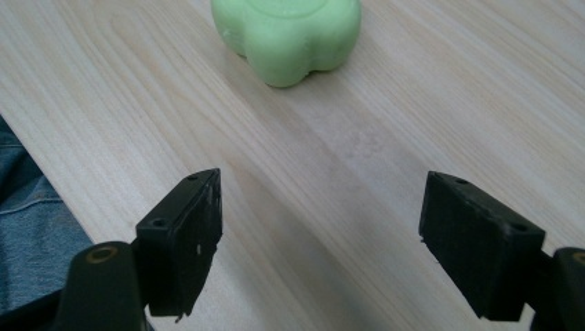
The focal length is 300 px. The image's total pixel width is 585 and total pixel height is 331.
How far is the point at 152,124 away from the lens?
0.14 m

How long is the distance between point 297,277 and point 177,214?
0.08 m

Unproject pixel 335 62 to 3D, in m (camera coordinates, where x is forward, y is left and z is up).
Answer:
(0.135, -0.020, 0.046)

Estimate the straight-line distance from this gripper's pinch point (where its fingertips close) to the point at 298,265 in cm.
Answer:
4.1

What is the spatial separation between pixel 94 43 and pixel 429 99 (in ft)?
0.56

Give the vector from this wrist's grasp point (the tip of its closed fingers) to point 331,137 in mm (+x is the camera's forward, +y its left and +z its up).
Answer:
(30, -10, 20)

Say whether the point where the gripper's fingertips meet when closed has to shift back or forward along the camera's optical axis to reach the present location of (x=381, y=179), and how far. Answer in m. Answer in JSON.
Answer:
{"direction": "forward", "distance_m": 0.025}

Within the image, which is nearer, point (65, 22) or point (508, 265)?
point (508, 265)

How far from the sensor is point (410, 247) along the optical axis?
0.431ft

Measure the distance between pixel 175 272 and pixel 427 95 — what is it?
0.14 m

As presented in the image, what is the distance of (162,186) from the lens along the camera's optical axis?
137mm

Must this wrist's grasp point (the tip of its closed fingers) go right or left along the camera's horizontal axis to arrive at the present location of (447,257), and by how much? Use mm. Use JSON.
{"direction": "right", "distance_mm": 34}

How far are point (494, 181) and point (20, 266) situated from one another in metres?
0.30

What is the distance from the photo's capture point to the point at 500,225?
0.214ft

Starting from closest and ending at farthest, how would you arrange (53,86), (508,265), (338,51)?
(508,265)
(338,51)
(53,86)

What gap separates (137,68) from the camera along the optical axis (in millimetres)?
150

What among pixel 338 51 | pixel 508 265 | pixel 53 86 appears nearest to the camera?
pixel 508 265

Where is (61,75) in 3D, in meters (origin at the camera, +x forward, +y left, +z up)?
(0.149, 0.115, 0.045)

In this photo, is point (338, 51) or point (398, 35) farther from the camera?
point (398, 35)

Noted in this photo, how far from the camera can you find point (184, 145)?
0.14 m

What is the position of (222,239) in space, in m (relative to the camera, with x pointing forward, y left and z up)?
(0.131, 0.030, -0.032)

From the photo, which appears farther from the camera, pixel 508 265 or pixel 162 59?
pixel 162 59

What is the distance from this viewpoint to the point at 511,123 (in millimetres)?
145

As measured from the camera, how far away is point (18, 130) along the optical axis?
0.465 feet

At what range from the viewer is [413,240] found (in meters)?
0.13

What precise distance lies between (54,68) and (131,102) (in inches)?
1.77

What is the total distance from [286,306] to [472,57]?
5.96 inches
